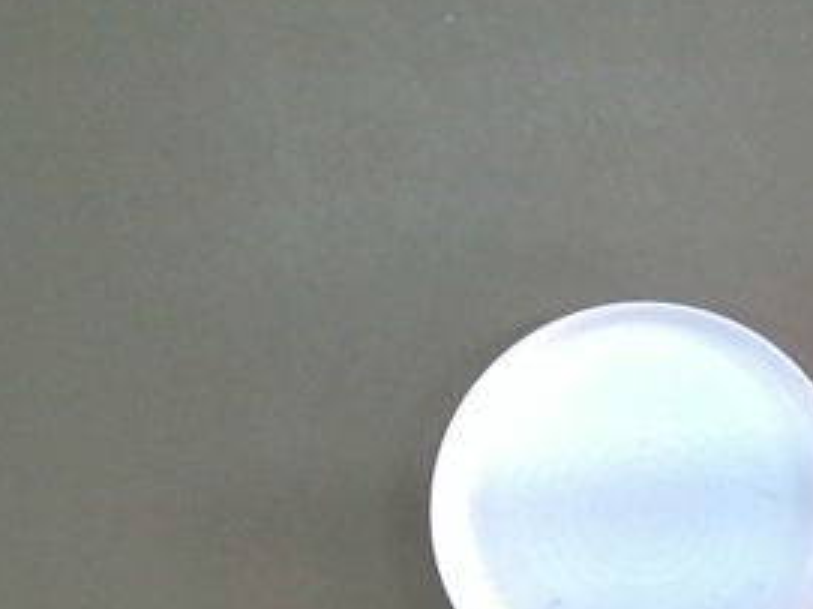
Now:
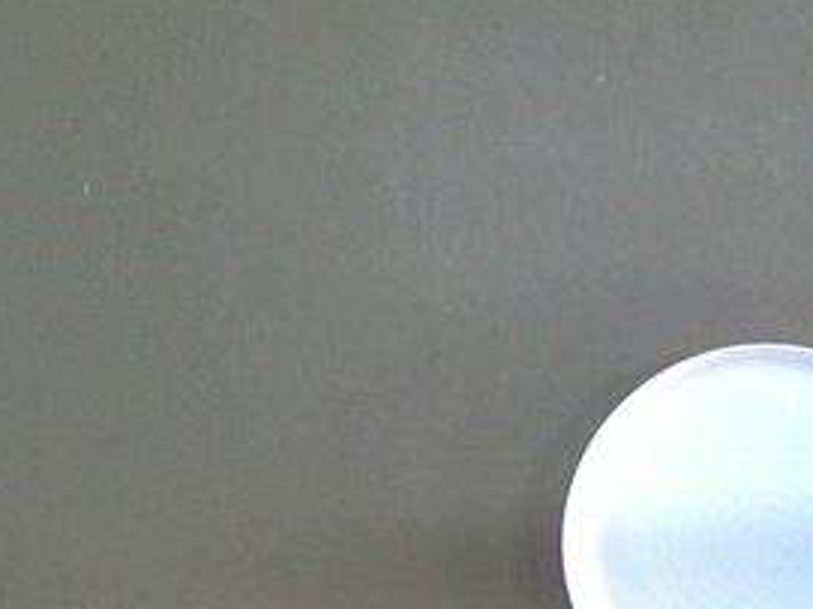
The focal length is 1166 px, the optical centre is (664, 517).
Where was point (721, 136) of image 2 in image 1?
[583, 79]
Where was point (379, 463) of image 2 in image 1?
[231, 443]
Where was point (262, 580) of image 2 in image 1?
[112, 572]
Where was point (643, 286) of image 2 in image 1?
[506, 244]
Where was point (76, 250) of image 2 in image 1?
out of view
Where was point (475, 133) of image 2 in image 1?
[316, 82]
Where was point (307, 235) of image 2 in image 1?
[138, 198]
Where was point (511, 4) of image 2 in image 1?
out of view
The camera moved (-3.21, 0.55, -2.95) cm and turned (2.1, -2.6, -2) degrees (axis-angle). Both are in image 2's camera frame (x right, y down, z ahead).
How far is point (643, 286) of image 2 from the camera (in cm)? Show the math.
Match in image 1: (506, 244)
Lens distortion: small
With the camera's turn undone = (506, 244) rotated by (-2.1, 2.6, 2) degrees = (569, 286)
Disparity in x = 569 − 643 = -74 px
Pixels from centre = 569 − 664 = -95 px
Depth = (focal length × move right − pixels from centre × move ahead) ÷ disparity = (1166 × (-3.21) − (-95) × (-2.95)) ÷ (-74) = (-3742.86 − 280.25) ÷ (-74) = -4023.11 ÷ (-74) = 54.4 cm
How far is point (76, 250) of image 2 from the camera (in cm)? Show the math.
Match in image 1: out of view, so can't triangulate
Depth ≈ 53.5 cm
